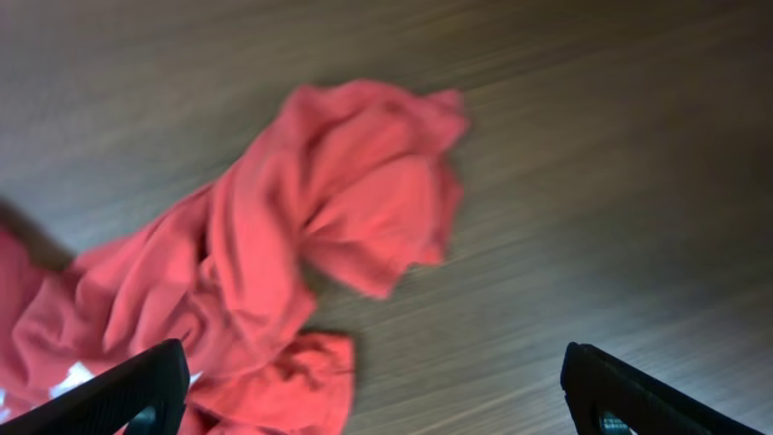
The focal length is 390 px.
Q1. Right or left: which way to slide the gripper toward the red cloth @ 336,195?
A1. Left

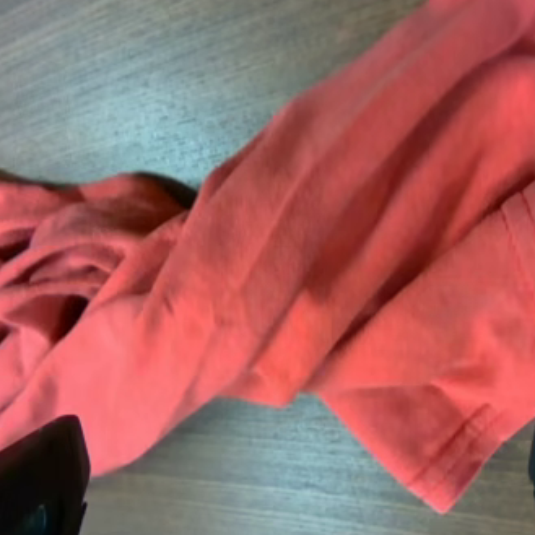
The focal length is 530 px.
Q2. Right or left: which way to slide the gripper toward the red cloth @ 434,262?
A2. Right

